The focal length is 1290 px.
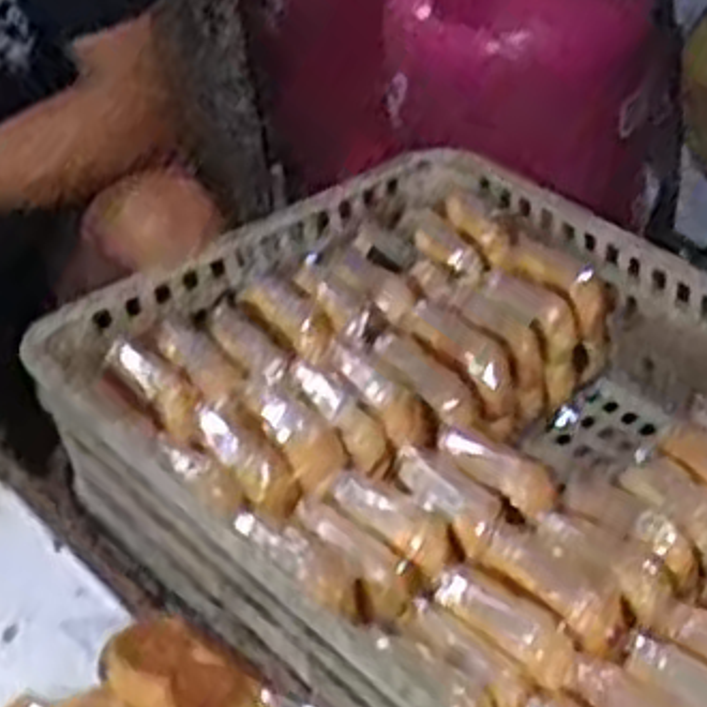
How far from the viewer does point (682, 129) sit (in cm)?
130.8

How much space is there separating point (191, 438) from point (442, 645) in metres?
0.260

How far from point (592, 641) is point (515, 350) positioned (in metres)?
0.284

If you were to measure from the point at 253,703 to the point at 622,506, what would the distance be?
0.258 metres

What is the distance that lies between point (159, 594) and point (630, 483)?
34.9 cm

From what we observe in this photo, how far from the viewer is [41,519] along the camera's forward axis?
102.7cm

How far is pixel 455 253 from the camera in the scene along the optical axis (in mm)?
1025

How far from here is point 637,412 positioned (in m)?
0.988

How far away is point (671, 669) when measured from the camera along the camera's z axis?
2.274 feet

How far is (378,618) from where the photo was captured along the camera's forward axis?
2.542 feet

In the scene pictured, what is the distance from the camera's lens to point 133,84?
1031mm

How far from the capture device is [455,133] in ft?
5.025

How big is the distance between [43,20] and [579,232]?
0.449 m

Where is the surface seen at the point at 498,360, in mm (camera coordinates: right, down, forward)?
(105, 6, 940)

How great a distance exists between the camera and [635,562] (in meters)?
0.760

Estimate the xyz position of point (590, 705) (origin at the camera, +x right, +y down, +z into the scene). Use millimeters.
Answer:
(130, 195, 690)

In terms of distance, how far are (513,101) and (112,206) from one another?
1.831ft

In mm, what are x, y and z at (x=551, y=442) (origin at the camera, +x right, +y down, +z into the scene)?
(155, 69, 1005)
